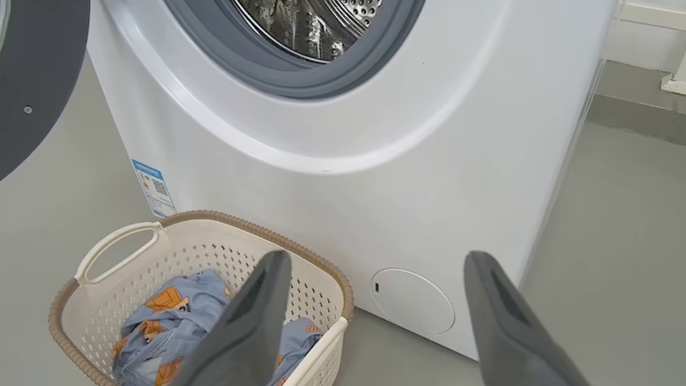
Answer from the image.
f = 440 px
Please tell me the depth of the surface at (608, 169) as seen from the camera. Around 0.844 m.
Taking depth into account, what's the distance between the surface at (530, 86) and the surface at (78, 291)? Around 0.468 m.
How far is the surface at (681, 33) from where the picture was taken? Around 0.907 m.
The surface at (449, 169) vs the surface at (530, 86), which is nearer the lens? The surface at (530, 86).
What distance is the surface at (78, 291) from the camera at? Around 0.465 m.
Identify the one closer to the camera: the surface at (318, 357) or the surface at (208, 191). The surface at (318, 357).
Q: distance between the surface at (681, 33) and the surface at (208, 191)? Around 1.021 m.
